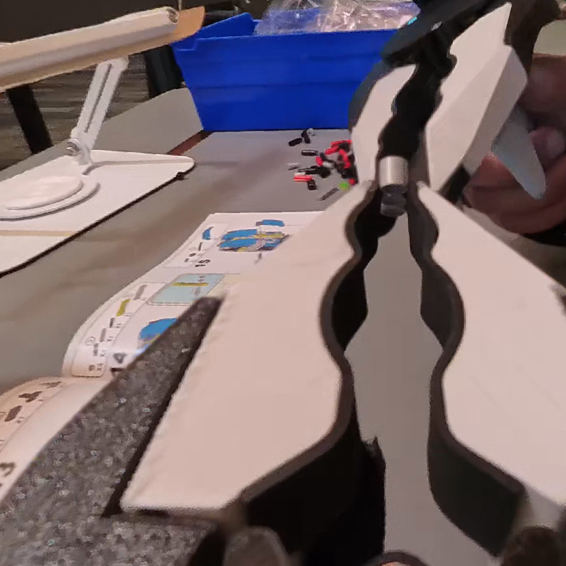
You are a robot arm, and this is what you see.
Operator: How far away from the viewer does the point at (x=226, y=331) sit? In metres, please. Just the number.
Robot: 0.092
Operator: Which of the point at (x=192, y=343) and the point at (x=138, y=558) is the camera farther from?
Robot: point at (x=192, y=343)
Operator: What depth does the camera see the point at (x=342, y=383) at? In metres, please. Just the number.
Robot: 0.079
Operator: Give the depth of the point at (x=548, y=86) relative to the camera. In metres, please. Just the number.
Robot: 0.212
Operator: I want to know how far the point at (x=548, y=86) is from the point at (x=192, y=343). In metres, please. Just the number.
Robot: 0.200
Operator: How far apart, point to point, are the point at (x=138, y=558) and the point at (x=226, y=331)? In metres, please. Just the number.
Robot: 0.035
